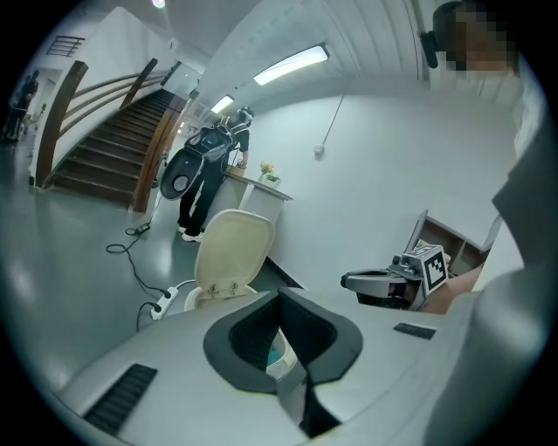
[request] Which object, the upright lid or point (267, 114), has more distance to the camera?
[reply] point (267, 114)
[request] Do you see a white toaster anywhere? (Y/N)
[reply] N.
[request] What's the range from the camera to point (292, 221), in m? Leave out the unit.
[reply] 1.36
[request] Point (189, 280) and point (276, 250): how much farther off is the second one, in m? Leave out the unit.
[reply] 0.69
